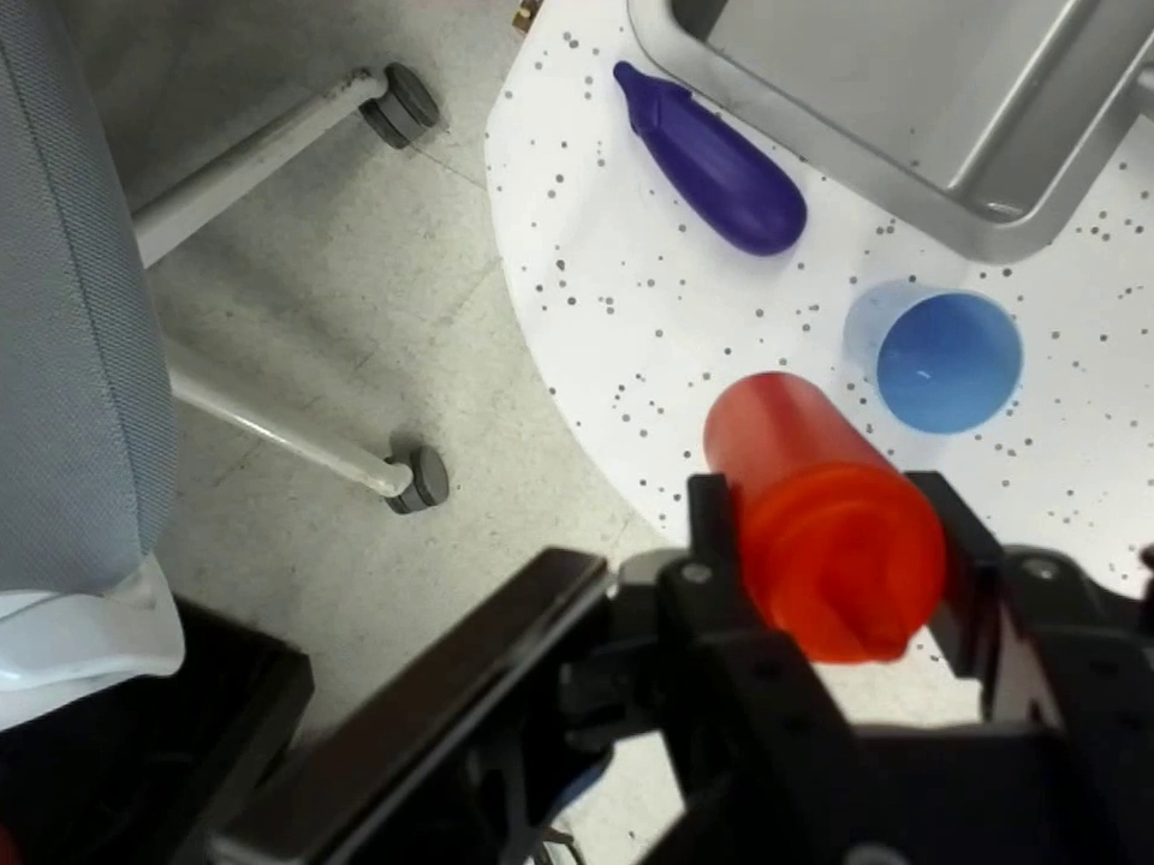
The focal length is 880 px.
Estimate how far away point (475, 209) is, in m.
0.851
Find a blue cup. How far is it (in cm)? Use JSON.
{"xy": [952, 363], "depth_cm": 28.1}
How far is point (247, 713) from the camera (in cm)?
85.9
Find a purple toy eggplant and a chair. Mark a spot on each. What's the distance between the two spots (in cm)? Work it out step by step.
Purple toy eggplant: pixel (718, 169), depth ≈ 30.4 cm
Chair: pixel (39, 278), depth ≈ 43.7 cm
Gap across the image ≈ 33.0 cm
Depth gap = 43.7 − 30.4 = 13.3 cm
Total distance = √(gap across the image² + depth gap²) = √(33.0² + 13.3²) = 35.6 cm
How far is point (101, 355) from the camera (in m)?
0.459
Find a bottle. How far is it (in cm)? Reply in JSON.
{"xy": [785, 425], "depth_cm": 16.8}
